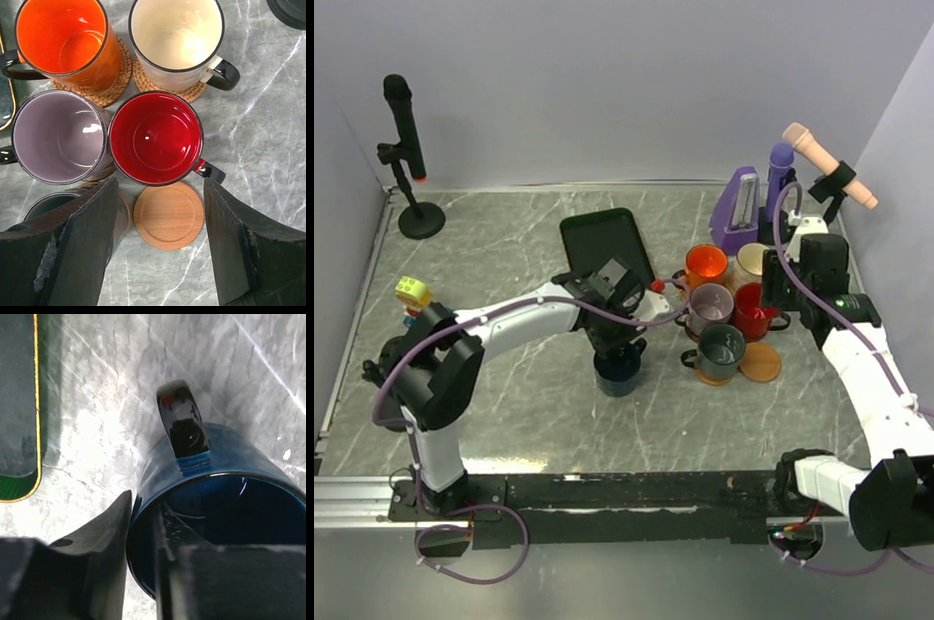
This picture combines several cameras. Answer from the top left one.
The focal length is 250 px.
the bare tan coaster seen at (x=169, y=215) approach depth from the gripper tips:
0.06 m.
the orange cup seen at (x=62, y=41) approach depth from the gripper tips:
0.21 m.
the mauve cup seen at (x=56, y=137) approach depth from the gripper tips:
0.12 m.
